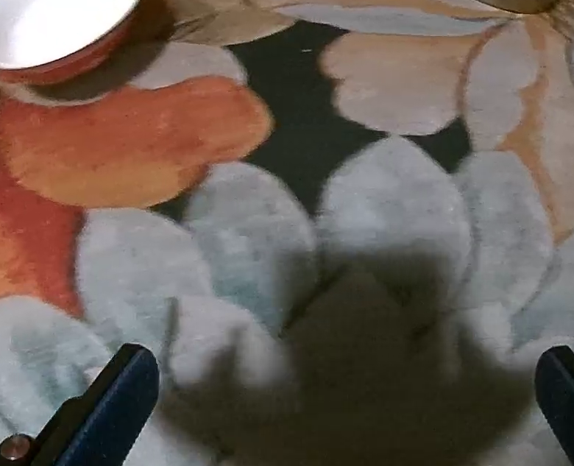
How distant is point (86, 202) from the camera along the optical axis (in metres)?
0.218

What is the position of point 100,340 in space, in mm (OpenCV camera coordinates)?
(-88, 50, 196)

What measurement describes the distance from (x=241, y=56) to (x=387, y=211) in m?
0.127

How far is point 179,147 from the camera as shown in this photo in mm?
232

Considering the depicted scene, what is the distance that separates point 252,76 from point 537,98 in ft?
0.632

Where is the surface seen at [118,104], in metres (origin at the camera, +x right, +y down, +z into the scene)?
(-0.097, -0.071, 0.239)

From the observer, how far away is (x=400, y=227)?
22.7 cm

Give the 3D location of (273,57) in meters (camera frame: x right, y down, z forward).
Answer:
(-0.010, -0.104, 0.258)

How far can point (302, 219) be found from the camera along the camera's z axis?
224 mm

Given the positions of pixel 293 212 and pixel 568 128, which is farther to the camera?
pixel 568 128

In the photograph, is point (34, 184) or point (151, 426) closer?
point (151, 426)

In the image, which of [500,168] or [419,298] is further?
[500,168]

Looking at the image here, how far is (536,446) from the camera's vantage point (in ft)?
0.625

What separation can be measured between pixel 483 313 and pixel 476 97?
139 mm

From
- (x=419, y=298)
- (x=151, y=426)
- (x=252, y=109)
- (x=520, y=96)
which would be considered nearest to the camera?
(x=151, y=426)

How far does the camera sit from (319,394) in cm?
19.6

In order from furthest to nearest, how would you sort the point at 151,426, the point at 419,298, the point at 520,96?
1. the point at 520,96
2. the point at 419,298
3. the point at 151,426

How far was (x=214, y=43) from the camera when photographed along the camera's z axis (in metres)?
0.259

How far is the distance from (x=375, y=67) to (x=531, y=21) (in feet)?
0.525

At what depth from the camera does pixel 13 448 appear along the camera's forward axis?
0.072 metres

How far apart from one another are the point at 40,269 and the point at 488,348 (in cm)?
22.9

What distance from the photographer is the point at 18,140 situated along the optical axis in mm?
226

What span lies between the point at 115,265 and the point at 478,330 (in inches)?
7.18
